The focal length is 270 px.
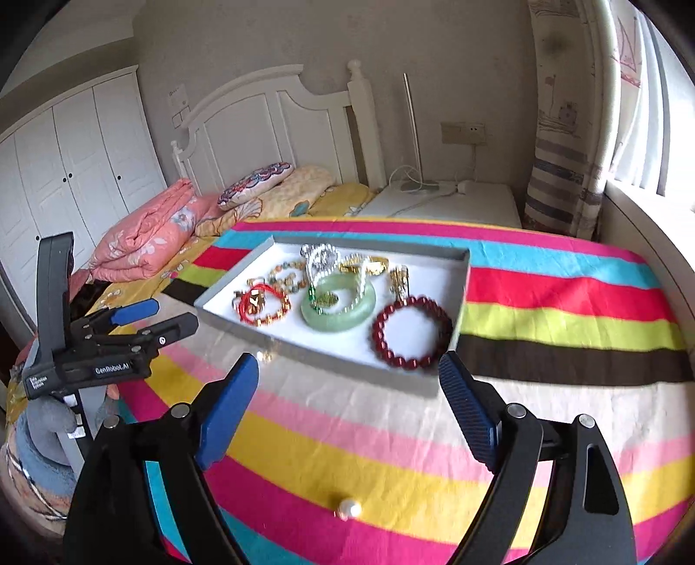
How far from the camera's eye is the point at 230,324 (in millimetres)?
260

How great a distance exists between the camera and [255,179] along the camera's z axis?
0.98m

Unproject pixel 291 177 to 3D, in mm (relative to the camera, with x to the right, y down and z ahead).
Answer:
(-252, -477, 1070)

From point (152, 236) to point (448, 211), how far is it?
1.16 metres

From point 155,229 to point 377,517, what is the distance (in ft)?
4.07

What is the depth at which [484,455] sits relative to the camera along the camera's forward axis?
2.47 inches

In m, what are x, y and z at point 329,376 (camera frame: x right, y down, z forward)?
(-0.018, 0.075, 0.219)

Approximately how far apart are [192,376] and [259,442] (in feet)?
0.40

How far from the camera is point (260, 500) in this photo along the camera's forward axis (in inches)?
5.43

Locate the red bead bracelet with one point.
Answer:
[412, 332]

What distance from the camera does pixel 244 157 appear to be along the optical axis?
1.30 m

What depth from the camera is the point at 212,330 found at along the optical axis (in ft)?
0.97

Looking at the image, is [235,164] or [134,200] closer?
[235,164]

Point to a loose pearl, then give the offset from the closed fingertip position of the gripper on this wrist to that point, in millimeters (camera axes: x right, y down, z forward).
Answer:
(349, 509), offset (-2, 98, -8)

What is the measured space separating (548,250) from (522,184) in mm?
772

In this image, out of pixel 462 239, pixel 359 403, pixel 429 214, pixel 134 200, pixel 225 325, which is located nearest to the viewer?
pixel 359 403

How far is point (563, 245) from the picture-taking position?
0.29 meters

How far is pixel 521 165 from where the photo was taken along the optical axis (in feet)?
2.62

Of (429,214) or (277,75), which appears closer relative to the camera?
(429,214)
